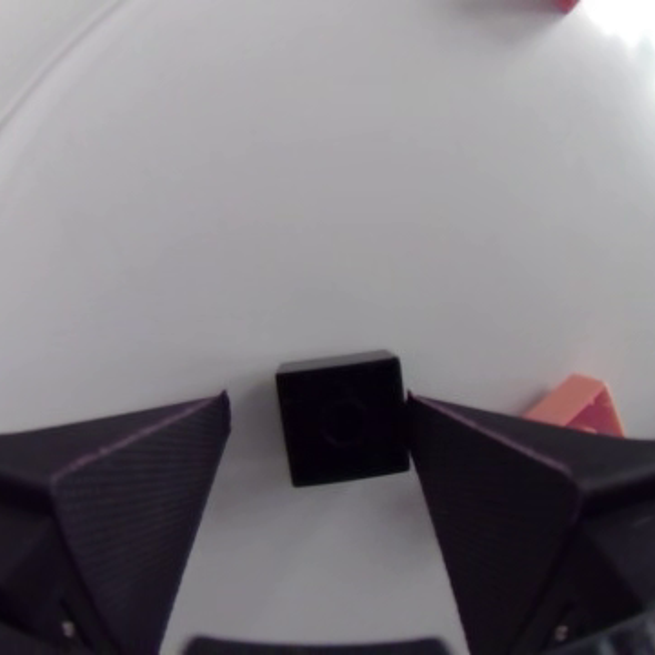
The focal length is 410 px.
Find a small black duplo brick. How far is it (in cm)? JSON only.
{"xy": [341, 417], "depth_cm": 10.1}
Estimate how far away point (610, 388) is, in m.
0.124
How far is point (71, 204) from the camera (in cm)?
12.3
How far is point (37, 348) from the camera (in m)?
0.122
